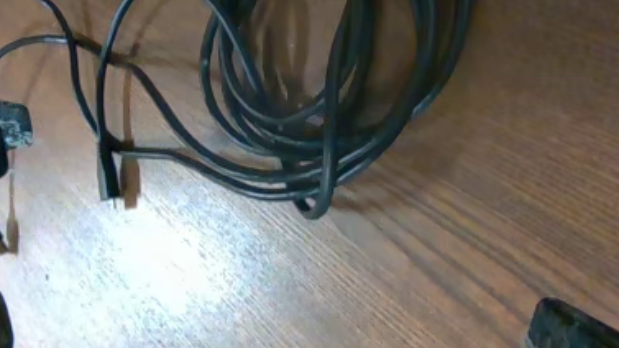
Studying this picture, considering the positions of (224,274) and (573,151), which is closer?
(573,151)

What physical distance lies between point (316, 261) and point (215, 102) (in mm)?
103

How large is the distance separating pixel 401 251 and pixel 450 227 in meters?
0.024

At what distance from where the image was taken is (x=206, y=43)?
0.937ft

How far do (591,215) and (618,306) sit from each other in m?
0.030

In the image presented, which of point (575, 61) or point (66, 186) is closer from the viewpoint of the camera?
point (575, 61)

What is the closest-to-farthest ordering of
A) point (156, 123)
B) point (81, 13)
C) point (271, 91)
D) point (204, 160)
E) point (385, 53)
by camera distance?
point (385, 53) → point (271, 91) → point (204, 160) → point (156, 123) → point (81, 13)

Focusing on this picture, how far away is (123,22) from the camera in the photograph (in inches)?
13.64

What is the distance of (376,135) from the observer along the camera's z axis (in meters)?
0.223

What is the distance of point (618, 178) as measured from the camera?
183mm

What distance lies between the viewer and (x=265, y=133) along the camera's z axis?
0.260 metres

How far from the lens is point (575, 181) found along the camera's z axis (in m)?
0.190

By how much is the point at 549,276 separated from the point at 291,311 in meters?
0.116

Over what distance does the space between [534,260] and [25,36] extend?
1.382 ft

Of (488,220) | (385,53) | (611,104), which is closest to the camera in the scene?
(611,104)

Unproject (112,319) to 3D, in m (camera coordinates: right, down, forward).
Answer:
(-0.127, 0.093, 0.342)

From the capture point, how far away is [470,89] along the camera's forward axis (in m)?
0.211

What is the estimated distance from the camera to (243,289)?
27.7cm

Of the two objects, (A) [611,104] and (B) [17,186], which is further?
(B) [17,186]

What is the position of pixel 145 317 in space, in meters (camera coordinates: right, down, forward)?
(-0.100, 0.087, 0.323)

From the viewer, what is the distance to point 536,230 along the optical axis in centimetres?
19.7

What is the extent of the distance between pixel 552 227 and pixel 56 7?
37.6cm

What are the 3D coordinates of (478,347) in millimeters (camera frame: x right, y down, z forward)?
(63, 64, 208)
